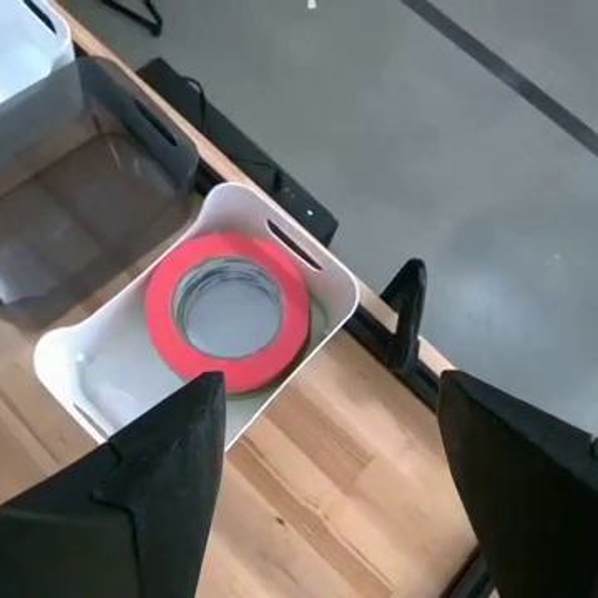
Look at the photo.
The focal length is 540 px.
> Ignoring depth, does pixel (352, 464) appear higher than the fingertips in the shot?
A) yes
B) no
B
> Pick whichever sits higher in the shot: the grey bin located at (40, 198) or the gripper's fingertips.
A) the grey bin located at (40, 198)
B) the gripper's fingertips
A
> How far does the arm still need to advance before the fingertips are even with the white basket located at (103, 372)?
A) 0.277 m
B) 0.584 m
A
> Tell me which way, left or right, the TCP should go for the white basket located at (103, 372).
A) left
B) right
A
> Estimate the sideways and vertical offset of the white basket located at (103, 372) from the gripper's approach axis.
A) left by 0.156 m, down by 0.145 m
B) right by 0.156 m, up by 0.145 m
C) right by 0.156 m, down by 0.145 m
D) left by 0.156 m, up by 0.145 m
A
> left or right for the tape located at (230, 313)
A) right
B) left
B
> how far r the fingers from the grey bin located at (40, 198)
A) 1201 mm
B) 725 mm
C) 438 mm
C
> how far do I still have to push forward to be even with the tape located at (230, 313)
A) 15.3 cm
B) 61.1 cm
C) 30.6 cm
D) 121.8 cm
C
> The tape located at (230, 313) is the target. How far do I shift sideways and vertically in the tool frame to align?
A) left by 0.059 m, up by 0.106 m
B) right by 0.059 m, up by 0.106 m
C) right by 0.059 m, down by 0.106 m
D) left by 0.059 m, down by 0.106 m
D
